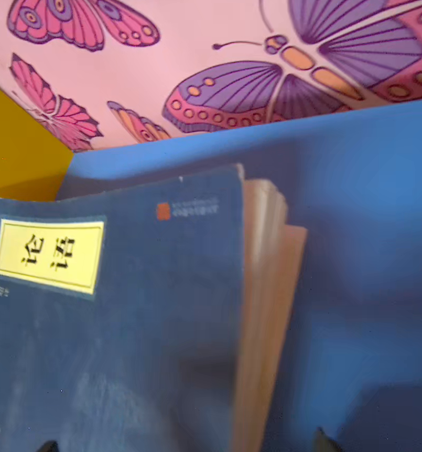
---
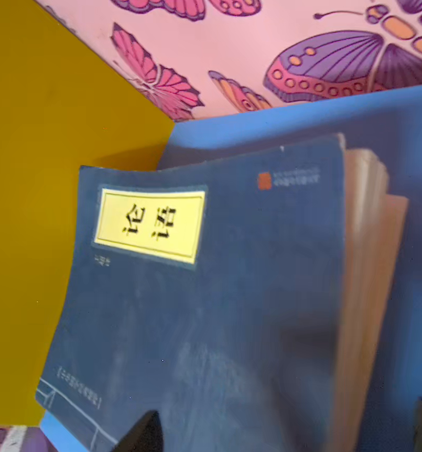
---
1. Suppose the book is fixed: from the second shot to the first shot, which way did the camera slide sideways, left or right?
Right.
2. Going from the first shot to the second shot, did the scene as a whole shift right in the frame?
Yes.
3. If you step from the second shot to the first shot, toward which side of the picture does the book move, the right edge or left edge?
Left edge.
